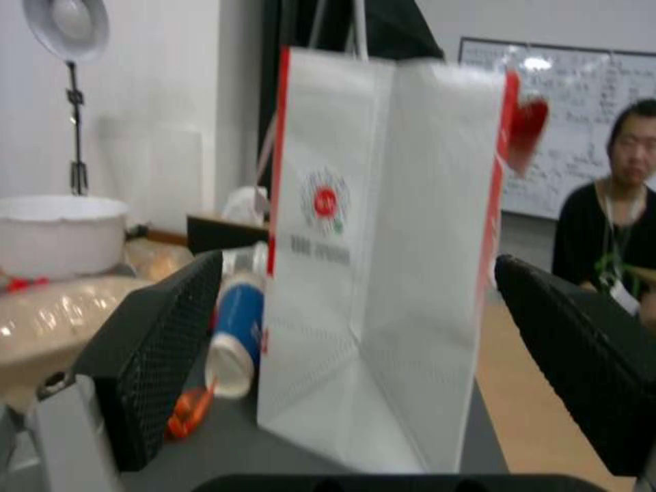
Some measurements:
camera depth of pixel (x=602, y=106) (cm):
224.8
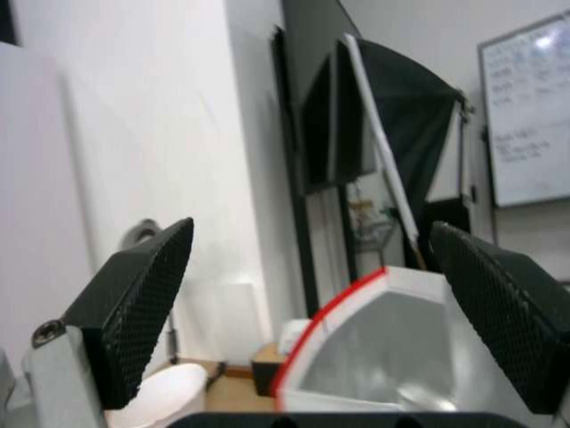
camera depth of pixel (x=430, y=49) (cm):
222.4
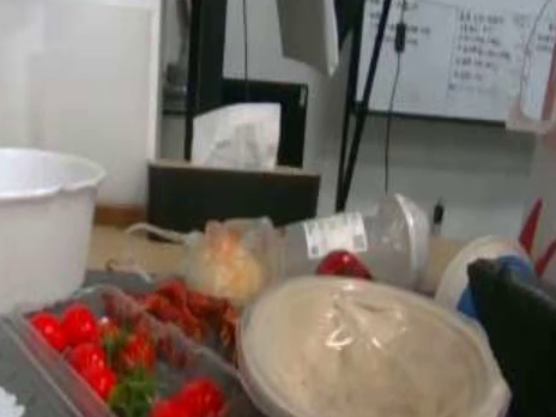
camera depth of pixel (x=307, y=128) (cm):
296.1
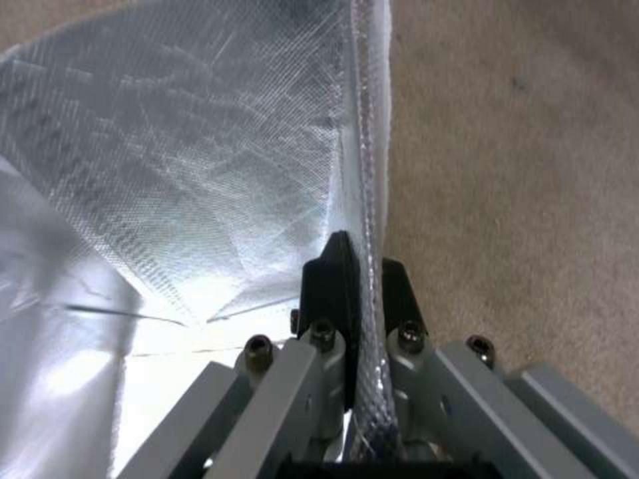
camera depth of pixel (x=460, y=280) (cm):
36.3
